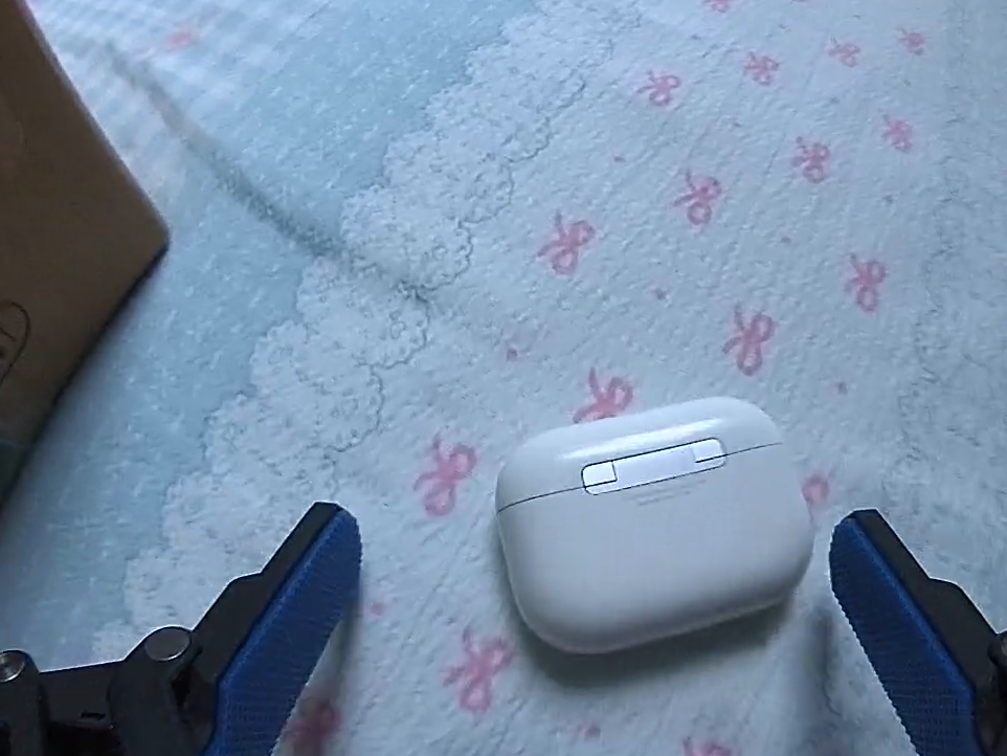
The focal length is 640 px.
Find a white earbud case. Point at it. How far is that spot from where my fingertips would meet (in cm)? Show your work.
Where the fingertips would meet: pixel (597, 505), depth ~ 13.1 cm
White earbud case: pixel (648, 524), depth ~ 10.7 cm
Ahead = object depth - fingertip depth = 10.7 - 13.1 = -2.4 cm
Right of the fingertips ~ 0.9 cm
Down from the fingertips ~ -0.3 cm
Total distance = sqrt(ahead**2 + right**2 + down**2) = sqrt((-2.4)**2 + 0.9**2 + (-0.3)**2) = 2.6 cm
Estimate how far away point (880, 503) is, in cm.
12.7
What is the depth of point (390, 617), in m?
0.112
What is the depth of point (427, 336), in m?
0.138
